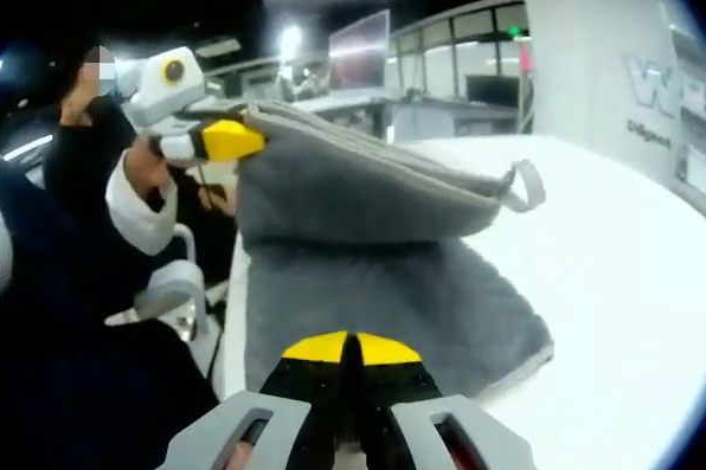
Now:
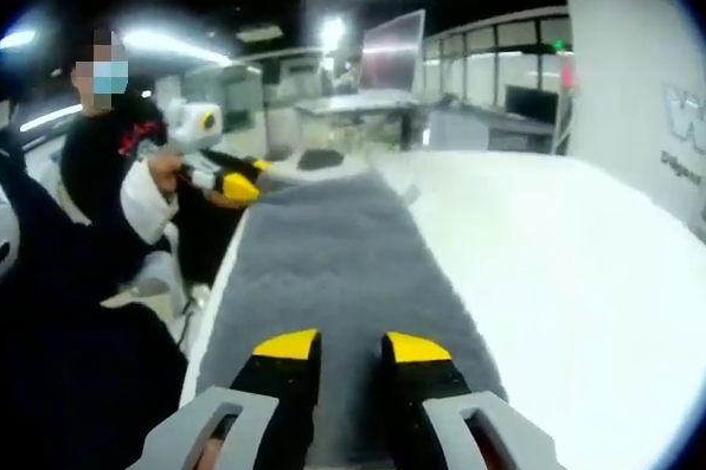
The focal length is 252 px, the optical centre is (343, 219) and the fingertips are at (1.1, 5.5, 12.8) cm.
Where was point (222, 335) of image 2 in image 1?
[254, 336]
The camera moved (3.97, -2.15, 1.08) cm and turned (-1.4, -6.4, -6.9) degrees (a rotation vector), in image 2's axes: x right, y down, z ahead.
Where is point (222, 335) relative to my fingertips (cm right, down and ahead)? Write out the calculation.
Same point in image 1: (254, 336)
Lens distortion: too large to triangulate
Depth ≈ 14.8 cm
Right of the camera ≈ -8.5 cm
Down from the camera ≈ 8.2 cm
From the fingertips = (right, down, depth) − fingertips = (-8.5, 8.2, 14.8) − (1.1, 5.5, 12.8) = (-9.6, 2.7, 2.0) cm
Would the fingertips close on that exact spot? no
